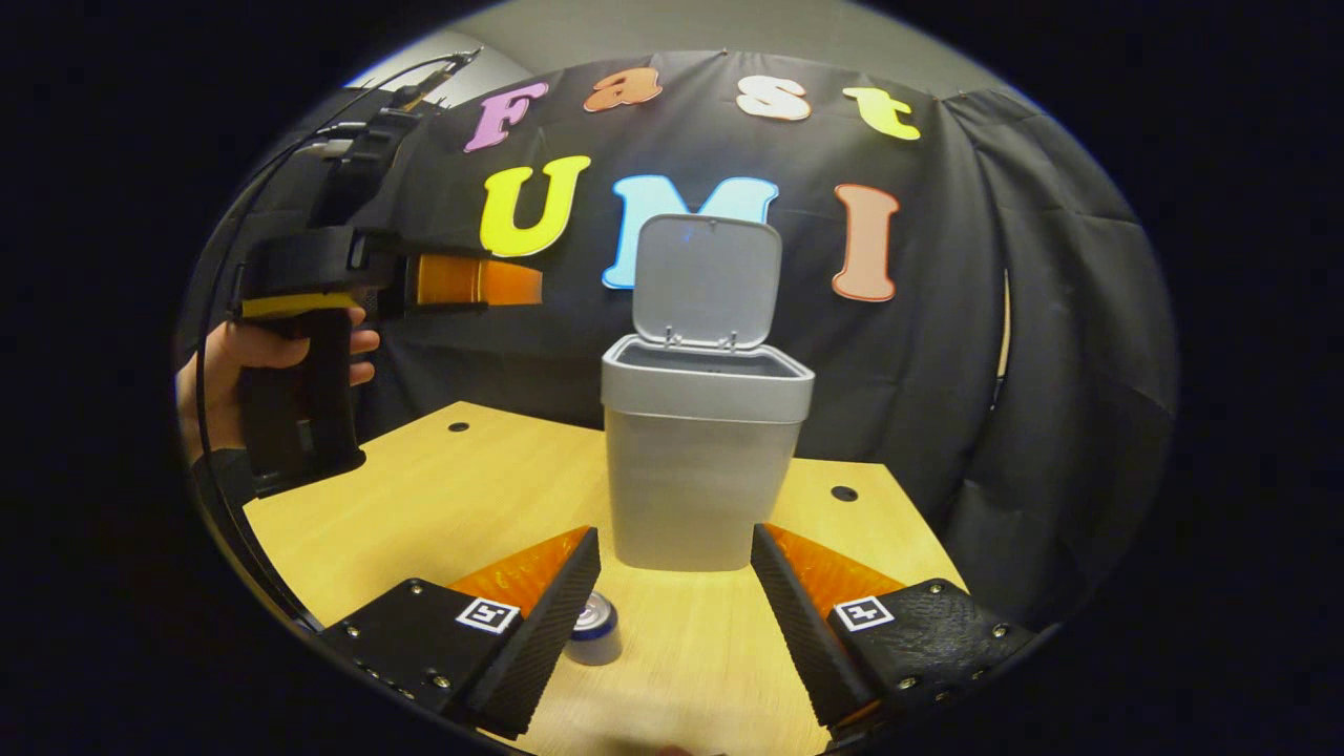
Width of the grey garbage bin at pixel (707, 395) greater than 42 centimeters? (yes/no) No
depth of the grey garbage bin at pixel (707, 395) The grey garbage bin at pixel (707, 395) sits about 270 millimeters away.
